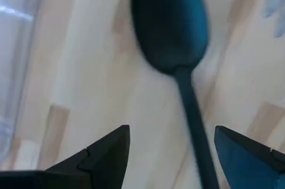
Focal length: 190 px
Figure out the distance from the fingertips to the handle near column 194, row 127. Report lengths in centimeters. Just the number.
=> 10.4
